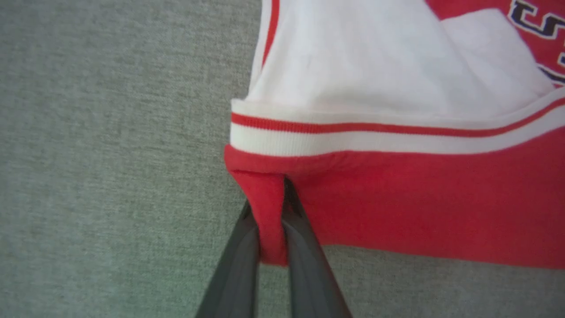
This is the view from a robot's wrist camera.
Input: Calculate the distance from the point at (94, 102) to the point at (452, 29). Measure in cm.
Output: 16.9
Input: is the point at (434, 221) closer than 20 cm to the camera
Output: yes
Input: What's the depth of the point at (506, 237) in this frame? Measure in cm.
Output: 10.4
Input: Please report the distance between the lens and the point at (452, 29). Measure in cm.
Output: 10.2
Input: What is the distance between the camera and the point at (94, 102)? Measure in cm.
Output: 9.2
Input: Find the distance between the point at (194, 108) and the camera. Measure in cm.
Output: 9.5
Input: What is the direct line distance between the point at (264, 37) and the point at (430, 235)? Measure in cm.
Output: 11.9
